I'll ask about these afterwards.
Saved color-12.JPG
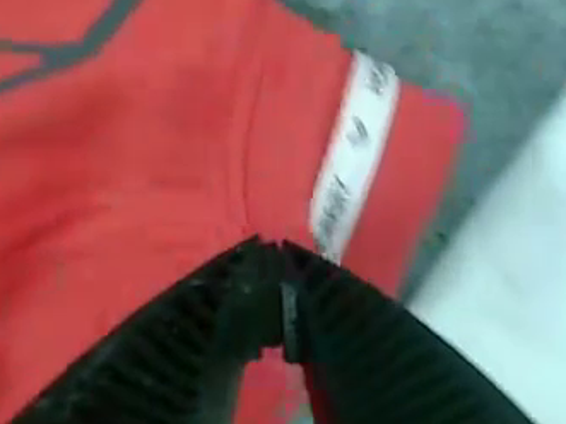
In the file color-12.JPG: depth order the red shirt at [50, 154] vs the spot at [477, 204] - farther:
spot at [477, 204]
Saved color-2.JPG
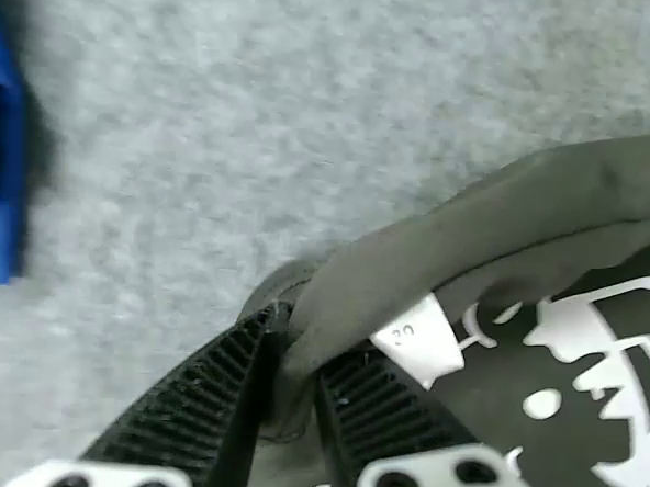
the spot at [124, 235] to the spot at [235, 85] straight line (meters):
0.063
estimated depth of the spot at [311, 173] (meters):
0.168
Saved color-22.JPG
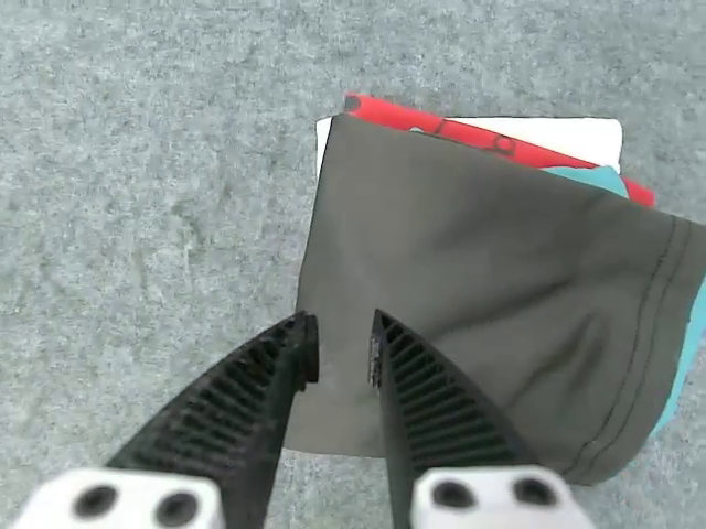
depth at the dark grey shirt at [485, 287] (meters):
0.222
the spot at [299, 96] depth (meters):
0.270
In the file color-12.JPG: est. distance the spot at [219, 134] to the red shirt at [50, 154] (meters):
0.040
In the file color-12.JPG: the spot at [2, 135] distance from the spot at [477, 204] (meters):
0.133
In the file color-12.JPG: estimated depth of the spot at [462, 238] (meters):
0.226
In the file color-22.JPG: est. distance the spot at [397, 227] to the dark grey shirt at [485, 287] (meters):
0.047
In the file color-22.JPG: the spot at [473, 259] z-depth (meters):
0.220
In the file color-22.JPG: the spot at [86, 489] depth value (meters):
0.074
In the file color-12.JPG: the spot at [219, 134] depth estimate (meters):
0.197
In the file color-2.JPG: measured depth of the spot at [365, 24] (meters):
0.165
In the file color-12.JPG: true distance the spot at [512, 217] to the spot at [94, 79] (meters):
0.124
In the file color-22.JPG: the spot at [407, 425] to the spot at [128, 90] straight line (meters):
0.240
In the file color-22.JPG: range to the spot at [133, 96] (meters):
0.262
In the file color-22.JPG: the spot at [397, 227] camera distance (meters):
0.218
